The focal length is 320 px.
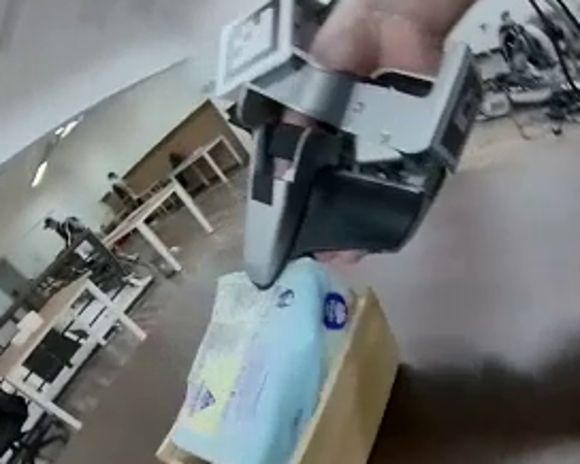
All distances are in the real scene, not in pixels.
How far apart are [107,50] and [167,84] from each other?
42.56 inches

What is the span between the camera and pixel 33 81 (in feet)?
10.261

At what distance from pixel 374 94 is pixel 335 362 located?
14.6 centimetres

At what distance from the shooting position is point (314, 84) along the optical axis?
17.8cm

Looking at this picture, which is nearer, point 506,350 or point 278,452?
point 278,452

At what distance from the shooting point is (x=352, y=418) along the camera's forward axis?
0.576 ft

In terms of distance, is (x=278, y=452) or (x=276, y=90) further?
(x=276, y=90)

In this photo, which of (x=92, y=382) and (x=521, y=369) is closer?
(x=521, y=369)

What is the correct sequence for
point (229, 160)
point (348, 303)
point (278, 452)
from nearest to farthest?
1. point (278, 452)
2. point (348, 303)
3. point (229, 160)

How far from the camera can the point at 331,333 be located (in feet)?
0.614

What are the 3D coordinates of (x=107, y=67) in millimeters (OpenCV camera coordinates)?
(-2293, -2395, 4002)

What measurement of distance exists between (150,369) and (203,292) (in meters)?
0.187

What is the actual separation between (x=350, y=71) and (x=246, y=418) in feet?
0.665

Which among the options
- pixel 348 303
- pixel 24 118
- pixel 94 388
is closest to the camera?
pixel 348 303

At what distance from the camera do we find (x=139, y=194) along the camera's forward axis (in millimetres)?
5478

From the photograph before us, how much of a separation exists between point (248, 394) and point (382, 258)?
0.872 feet

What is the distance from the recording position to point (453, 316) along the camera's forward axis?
26.7 centimetres

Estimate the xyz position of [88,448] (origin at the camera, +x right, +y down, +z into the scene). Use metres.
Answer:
(-0.310, 0.321, 0.354)

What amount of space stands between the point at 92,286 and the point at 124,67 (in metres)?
3.582

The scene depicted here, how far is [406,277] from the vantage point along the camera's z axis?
0.340 meters

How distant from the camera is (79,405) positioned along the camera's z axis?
6.520ft

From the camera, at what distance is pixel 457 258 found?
0.325m

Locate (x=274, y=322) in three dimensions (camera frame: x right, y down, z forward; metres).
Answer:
(-0.009, 0.055, 0.192)
